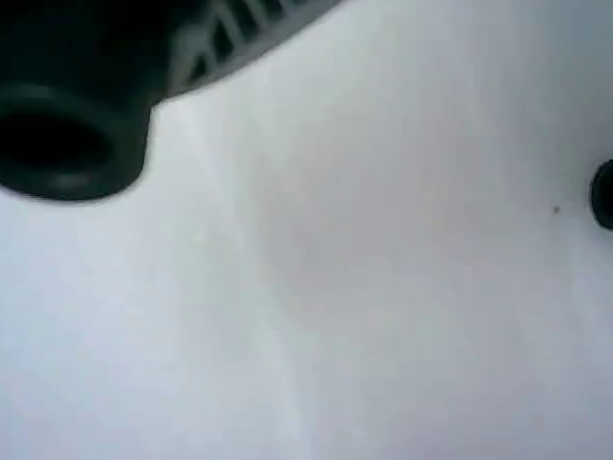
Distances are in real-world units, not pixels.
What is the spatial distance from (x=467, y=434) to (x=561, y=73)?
189 mm

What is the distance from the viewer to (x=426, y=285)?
0.768 ft

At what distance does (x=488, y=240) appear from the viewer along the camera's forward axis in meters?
0.23

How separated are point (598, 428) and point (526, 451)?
3.8 centimetres

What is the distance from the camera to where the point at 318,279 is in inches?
9.43

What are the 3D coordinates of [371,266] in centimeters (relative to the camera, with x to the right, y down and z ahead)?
(3.4, 1.9, 23.7)

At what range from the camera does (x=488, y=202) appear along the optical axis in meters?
0.23

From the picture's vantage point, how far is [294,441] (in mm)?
239

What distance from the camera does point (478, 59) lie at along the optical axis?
0.761 ft

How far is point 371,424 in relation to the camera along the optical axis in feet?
0.77

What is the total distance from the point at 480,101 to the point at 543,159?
0.04 metres

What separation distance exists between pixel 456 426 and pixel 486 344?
0.04 metres

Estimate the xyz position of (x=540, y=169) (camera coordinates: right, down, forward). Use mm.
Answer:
(118, -31, 229)

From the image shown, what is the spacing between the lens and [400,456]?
0.768 ft

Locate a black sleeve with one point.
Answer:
(56, 143)
